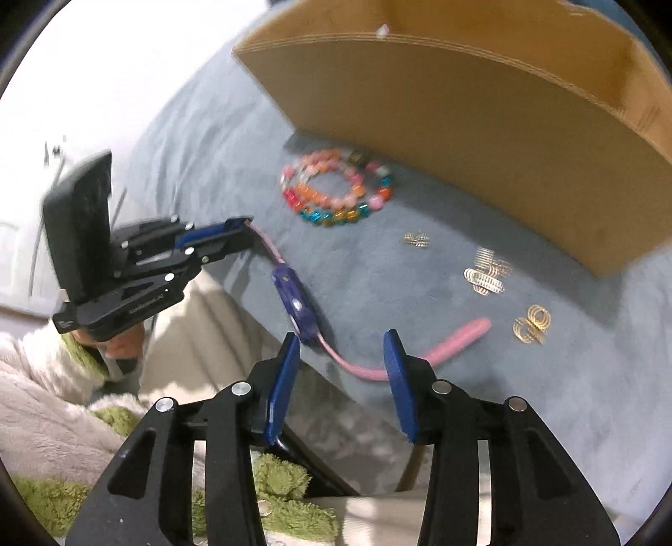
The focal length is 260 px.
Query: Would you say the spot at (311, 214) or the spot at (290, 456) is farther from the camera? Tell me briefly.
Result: The more distant is the spot at (290, 456).
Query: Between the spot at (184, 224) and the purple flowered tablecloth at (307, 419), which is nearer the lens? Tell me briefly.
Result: I don't see any purple flowered tablecloth in this image.
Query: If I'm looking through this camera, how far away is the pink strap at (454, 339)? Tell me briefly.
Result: About 14 cm from the camera.
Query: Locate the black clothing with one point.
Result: I can't tell, because I don't see any black clothing.
